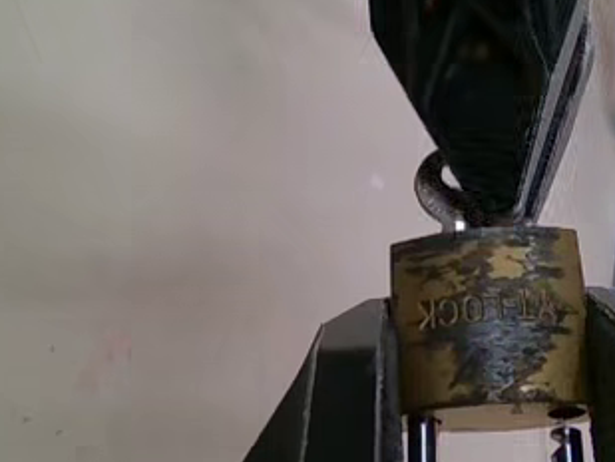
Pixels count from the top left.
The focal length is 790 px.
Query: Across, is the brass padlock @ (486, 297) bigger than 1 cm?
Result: Yes.
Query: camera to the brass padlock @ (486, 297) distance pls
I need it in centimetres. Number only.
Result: 9.1
